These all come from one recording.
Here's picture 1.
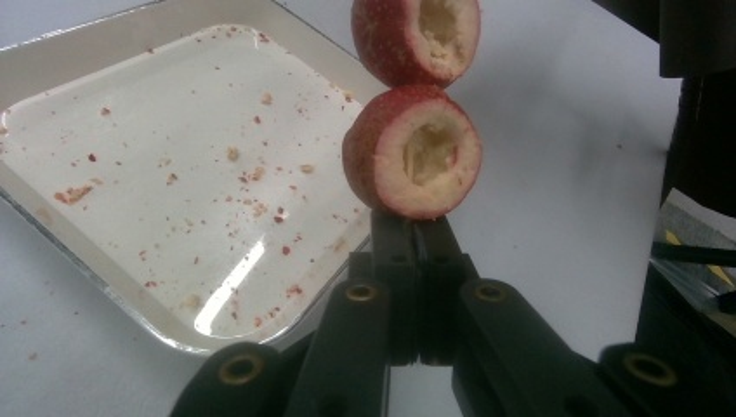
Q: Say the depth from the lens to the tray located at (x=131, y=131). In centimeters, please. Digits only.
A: 15.4
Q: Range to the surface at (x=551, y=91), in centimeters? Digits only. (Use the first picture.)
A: 27.1
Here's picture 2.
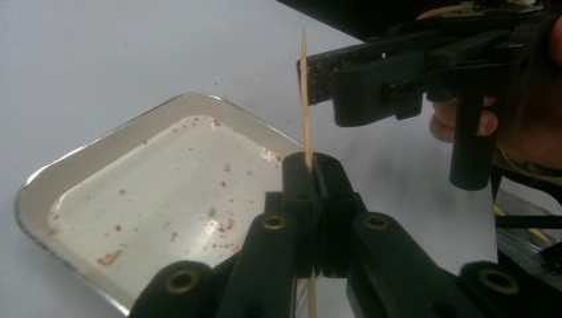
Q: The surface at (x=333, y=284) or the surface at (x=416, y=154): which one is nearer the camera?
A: surface at (x=333, y=284)
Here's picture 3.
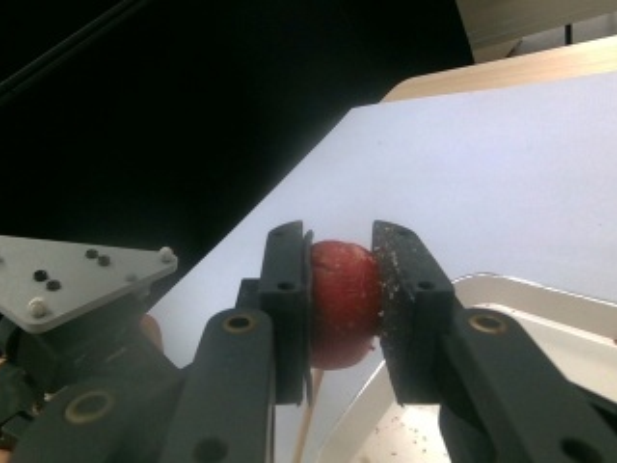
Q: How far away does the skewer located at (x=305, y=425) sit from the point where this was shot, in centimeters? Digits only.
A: 24.3
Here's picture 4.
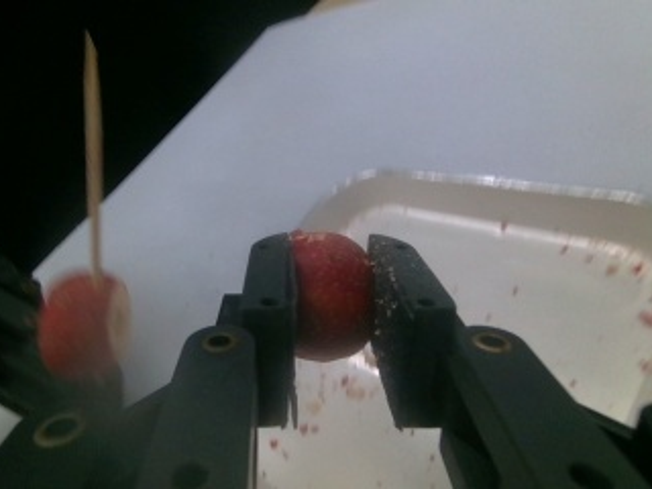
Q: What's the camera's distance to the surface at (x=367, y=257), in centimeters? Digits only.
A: 10.2
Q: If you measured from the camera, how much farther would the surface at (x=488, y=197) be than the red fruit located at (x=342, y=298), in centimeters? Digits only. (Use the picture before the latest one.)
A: 21.8
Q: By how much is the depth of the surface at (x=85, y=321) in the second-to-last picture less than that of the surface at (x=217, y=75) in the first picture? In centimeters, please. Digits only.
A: 3.2
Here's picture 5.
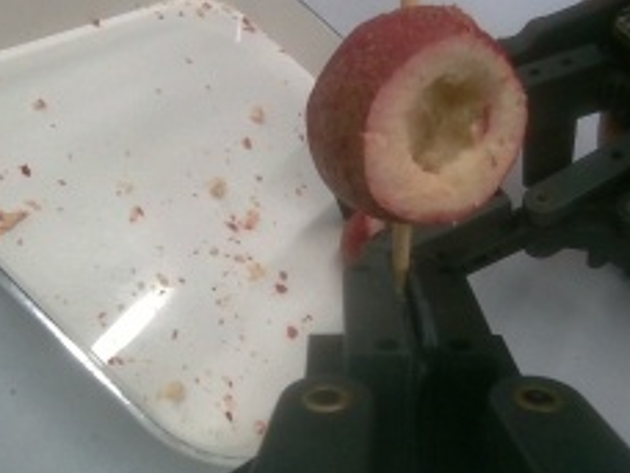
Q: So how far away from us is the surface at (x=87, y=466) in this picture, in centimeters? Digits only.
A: 12.8
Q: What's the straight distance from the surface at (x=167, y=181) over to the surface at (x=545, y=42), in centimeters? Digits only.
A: 12.4
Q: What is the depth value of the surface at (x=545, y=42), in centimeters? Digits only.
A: 18.8
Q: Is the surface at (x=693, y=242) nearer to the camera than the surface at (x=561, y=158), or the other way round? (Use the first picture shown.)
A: surface at (x=561, y=158)
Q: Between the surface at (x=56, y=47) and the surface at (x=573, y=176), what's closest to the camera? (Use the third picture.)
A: surface at (x=573, y=176)
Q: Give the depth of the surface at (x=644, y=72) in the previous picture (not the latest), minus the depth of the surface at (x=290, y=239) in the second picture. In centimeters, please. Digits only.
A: 13.5
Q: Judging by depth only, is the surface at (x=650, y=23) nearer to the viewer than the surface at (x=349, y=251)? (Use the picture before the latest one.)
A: No.
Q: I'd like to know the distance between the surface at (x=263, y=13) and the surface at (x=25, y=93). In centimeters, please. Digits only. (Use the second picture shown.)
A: 32.1
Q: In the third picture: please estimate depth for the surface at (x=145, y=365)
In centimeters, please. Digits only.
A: 18.7
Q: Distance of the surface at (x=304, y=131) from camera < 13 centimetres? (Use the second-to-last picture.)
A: No.
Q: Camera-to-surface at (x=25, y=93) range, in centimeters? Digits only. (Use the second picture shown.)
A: 20.7
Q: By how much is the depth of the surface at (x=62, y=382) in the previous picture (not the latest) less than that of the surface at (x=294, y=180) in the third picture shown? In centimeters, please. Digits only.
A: 40.2
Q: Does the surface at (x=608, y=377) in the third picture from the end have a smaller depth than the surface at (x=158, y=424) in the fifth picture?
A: No.
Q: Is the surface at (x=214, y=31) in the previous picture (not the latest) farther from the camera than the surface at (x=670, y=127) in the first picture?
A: Yes.
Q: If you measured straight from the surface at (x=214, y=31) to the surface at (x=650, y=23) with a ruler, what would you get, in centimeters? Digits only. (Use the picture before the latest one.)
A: 101.6
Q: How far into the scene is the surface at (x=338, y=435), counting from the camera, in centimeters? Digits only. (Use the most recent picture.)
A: 6.3
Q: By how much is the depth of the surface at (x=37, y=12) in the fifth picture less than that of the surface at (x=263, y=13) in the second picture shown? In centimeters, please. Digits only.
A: 24.4
